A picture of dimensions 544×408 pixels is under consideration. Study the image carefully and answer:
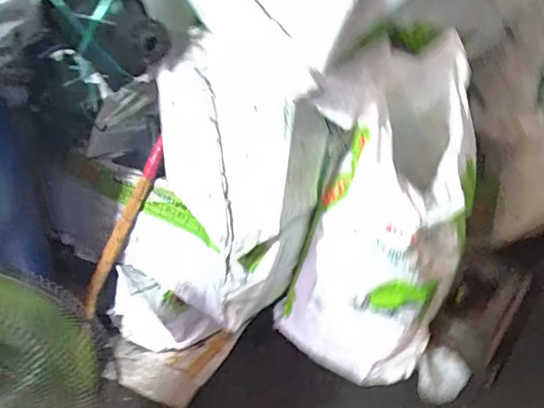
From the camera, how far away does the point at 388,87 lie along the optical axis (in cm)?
122.4

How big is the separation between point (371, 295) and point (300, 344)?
0.41 metres

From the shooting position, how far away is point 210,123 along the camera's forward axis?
122.3 centimetres

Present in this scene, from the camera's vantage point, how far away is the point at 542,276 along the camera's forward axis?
1.94 metres

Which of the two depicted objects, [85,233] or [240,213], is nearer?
[240,213]

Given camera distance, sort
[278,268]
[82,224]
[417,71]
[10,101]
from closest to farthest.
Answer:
1. [417,71]
2. [278,268]
3. [10,101]
4. [82,224]

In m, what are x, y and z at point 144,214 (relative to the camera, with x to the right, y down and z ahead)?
(-0.370, 0.030, 1.425)

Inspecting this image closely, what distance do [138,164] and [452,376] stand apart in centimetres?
118.1

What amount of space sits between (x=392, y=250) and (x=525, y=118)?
95.6cm

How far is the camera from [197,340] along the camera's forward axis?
5.244 ft

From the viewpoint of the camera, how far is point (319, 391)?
4.981 ft

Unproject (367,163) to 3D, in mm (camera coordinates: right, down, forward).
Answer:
(224, -95, 1145)

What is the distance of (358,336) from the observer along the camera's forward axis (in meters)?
1.37

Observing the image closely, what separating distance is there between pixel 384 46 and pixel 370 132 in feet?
0.64

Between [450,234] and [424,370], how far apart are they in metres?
0.51

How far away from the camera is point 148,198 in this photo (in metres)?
1.41

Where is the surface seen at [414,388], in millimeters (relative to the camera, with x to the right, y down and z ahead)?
(426, 552, 1474)

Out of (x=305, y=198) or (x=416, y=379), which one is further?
(x=416, y=379)

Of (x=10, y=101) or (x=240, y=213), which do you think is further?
(x=10, y=101)

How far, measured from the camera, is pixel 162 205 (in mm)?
1406

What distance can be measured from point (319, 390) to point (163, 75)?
103.4 centimetres

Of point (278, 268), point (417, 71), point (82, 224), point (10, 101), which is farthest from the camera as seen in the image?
point (82, 224)

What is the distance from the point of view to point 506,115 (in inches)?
67.70
